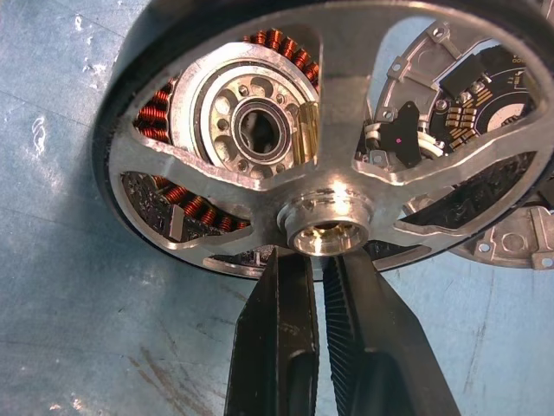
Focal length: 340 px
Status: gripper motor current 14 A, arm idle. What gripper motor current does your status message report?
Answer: The status message reports a gripper motor current of 14 A.
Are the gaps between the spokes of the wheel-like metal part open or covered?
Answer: Open
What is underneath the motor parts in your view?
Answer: The motor parts are over a blue, scuffed work surface.
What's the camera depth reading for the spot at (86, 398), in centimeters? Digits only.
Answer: 11.1
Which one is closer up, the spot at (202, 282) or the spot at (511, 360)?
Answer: spot at (202, 282)
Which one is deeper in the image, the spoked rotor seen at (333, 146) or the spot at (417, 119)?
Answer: spot at (417, 119)
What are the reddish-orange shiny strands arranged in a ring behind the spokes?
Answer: They are copper wire windings of a motor.
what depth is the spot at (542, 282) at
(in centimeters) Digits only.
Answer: 29.2
